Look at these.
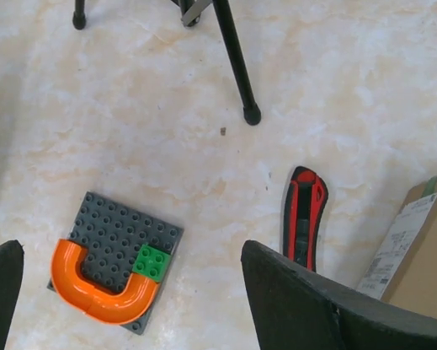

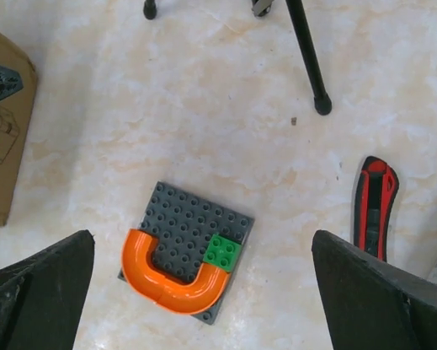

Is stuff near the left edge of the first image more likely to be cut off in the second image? no
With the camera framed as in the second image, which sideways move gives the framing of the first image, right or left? right
